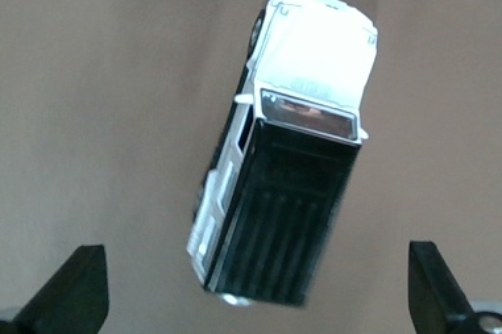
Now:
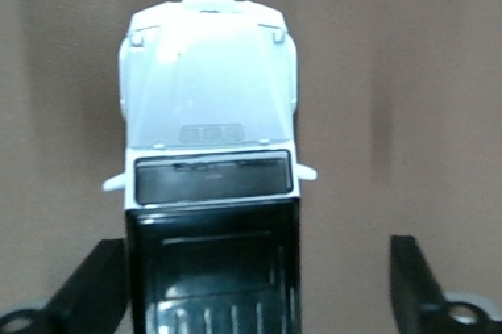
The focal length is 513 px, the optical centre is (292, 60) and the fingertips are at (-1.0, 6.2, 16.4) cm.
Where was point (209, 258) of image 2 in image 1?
[294, 164]
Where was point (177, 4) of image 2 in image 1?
out of view
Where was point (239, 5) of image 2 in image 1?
[350, 10]
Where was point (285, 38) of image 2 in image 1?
[374, 42]
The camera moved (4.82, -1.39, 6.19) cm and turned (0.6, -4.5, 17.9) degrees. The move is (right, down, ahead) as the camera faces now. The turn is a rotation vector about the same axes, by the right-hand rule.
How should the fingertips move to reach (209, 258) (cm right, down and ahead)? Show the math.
Match in image 1: (294, 164)
Lens distortion: small
Without the rotation = (294, 164) rotated by (-0.6, 4.5, -17.9) degrees = (367, 158)
Disparity in x = 367 - 209 = 158 px
Pixels from centre = 367 - 292 = 75 px
Depth = (focal length × move right - pixels from centre × move ahead) / disparity = (513 × 4.82 - 75 × 6.19) / 158 = (2472.66 - 464.25) / 158 = 2008.41 / 158 = 12.7 cm
Right of the camera = (x - centre x) × depth / focal length = (209 - 292) × 12.7 / 513 = -2.1 cm
Down from the camera = (y - centre y) × depth / focal length = (258 - 60) × 12.7 / 513 = 4.9 cm
From the fingertips = (right, down, depth) - fingertips = (-2.1, 4.9, 12.7) - (-1.0, 6.2, 16.4) = (-1.1, -1.3, -3.7) cm
Between the fingers? maybe
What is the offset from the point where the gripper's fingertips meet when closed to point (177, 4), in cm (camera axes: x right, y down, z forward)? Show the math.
Match in image 1: out of view, so can't triangulate
Depth ≈ 16.2 cm
Right of the camera = (x - centre x) × depth / focal length = (177 - 292) × 16.2 / 513 = -3.6 cm
Down from the camera = (y - centre y) × depth / focal length = (4 - 60) × 16.2 / 513 = -1.8 cm
From the fingertips = (right, down, depth) - fingertips = (-3.6, -1.8, 16.2) - (-1.0, 6.2, 16.4) = (-2.6, -8.0, -0.2) cm
Between the fingers? no
